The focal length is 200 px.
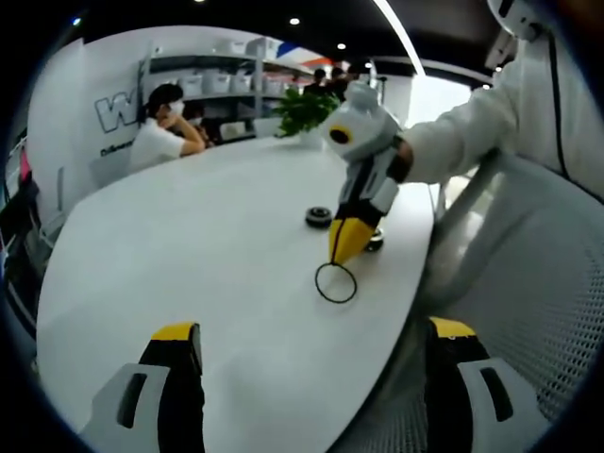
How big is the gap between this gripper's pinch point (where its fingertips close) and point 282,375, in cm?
5.9

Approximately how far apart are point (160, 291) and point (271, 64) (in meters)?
2.98

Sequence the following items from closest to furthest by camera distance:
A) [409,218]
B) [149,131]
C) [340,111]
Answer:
[340,111]
[409,218]
[149,131]

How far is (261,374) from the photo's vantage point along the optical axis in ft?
0.41

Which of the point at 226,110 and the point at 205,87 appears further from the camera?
the point at 226,110

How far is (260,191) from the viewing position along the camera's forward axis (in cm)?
42.6

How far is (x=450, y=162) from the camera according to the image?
219mm

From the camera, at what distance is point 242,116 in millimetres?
2436

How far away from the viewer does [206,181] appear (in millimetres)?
494

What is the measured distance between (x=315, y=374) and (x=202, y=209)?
0.34 meters

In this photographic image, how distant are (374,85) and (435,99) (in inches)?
130.41

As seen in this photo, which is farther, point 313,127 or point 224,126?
point 224,126

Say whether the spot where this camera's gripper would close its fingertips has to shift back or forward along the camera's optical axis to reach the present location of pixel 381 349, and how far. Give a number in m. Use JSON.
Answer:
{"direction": "forward", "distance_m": 0.028}

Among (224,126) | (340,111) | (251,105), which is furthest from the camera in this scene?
(251,105)

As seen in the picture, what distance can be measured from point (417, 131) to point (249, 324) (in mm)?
297

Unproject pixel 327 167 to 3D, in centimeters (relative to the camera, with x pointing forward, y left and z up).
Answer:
(60.9, -5.9, 20.1)

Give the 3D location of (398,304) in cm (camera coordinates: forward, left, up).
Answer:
(18.5, -9.5, -7.7)

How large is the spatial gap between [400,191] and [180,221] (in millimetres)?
499

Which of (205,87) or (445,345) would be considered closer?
(445,345)

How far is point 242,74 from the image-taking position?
2073mm

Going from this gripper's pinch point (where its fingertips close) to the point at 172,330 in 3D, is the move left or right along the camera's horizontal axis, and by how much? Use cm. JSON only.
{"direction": "left", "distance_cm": 7.6}

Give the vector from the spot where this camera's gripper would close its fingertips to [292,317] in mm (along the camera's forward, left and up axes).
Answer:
(58, 19, -22)

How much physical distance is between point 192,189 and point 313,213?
0.35m

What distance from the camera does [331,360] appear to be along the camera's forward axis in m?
0.14

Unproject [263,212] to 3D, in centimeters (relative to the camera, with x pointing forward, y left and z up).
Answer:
(34.0, 7.7, 3.2)

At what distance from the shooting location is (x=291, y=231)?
0.963 ft

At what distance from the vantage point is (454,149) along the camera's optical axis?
0.685 ft
